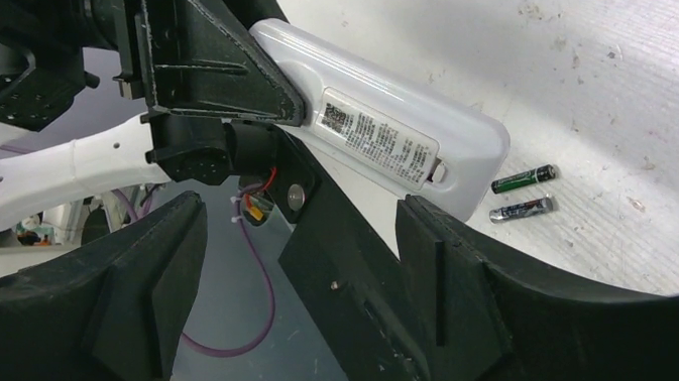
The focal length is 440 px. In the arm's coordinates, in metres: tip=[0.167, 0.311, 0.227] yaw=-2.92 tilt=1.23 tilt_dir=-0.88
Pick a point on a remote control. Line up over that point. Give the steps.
Remote control: at (388, 138)
Spot straight below the gripper: (567, 200)
Offset right in the picture: about -0.002 m
Offset up in the picture: about 0.025 m
Picture right, in the arm's axes = (cos(yaw), sin(yaw)) = (cos(-2.92), sin(-2.92)) = (-0.976, -0.220)
Picture up, in the arm's axes = (-sin(yaw), cos(yaw)) = (0.220, -0.976)
Move = offset right * picture right + offset up * picture up = -0.002 * (-0.976, -0.220) + 0.025 * (0.220, -0.976) = (0.007, -0.024) m
Target = tip + move = (0.167, 0.311) + (0.007, -0.024) = (0.174, 0.287) m
Length of the move = sqrt(0.007^2 + (-0.024)^2) = 0.025 m
Already lined up (within 0.02 m)? 0.025 >= 0.02, so no
